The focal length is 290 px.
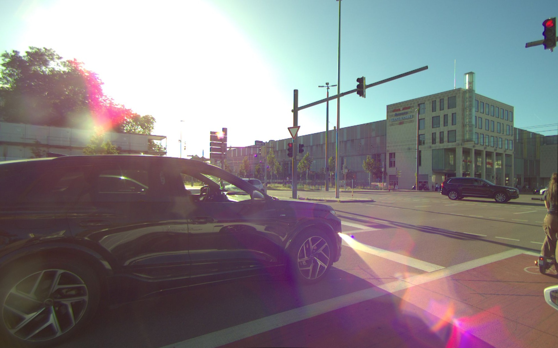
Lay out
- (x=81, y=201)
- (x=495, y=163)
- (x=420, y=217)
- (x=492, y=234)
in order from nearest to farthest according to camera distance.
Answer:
(x=81, y=201), (x=492, y=234), (x=420, y=217), (x=495, y=163)

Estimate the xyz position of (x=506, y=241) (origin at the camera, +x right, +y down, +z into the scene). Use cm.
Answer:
(532, 149, 675)

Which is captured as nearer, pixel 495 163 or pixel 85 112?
pixel 85 112

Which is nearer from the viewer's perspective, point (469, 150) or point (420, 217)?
point (420, 217)

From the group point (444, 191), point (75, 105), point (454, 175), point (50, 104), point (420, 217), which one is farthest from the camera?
point (454, 175)

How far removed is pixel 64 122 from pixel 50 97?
491cm

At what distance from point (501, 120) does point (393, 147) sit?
27.2 m

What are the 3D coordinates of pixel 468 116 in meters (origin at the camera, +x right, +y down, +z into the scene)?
(38.82, -11.93, 59.34)

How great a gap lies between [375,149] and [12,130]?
71904mm

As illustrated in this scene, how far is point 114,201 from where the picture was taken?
273 centimetres

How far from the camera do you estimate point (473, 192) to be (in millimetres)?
21454

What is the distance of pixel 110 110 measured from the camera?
53438mm

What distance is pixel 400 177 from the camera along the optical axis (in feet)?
231

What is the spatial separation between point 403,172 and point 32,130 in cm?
7076

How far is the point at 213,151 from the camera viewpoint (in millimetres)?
32780

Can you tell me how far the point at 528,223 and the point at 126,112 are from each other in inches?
2922

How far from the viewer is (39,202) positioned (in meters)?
2.52

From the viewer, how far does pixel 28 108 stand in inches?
1753

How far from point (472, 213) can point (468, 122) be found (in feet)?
189

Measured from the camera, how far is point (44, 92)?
49.3 m

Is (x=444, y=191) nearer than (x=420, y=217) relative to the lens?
No

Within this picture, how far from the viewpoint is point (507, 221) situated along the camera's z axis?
31.9 feet

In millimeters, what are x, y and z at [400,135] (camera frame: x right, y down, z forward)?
(29425, -9623, 70608)
